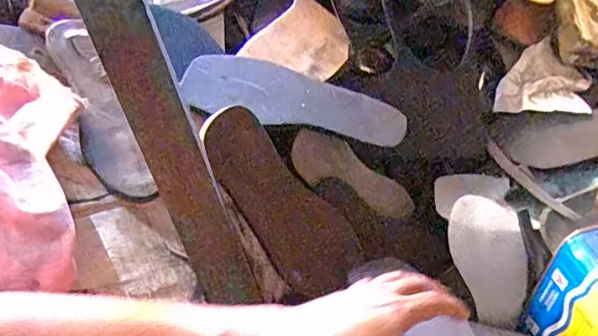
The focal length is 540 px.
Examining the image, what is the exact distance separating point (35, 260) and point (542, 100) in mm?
608

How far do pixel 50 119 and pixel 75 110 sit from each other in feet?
0.089

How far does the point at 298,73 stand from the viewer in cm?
63.4

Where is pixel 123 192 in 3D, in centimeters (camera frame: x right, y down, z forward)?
(-16.1, 2.3, 49.3)

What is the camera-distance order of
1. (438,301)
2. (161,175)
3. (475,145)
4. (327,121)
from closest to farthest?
(438,301) < (161,175) < (327,121) < (475,145)

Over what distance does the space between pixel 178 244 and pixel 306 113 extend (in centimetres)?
19.7

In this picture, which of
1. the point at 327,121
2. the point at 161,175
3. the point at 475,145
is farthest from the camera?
the point at 475,145

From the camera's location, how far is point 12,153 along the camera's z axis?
1.493 ft

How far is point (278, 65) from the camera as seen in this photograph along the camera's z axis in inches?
24.89

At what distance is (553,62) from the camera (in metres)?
0.717

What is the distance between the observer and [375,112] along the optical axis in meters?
0.623

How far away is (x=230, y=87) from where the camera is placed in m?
0.590

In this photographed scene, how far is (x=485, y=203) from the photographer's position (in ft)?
2.110

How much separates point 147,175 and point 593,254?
45.6 centimetres

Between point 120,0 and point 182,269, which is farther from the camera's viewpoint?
point 120,0

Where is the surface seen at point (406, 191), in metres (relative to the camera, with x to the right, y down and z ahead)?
(0.133, 0.030, 0.662)

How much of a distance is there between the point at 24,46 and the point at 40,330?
35.7cm

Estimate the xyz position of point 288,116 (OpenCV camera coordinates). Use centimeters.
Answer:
(-1.1, -5.6, 58.7)

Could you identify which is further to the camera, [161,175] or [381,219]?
[381,219]

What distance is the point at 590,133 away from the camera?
64.8cm

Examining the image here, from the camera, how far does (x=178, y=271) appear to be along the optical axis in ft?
1.691

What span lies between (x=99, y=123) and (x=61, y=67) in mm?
94
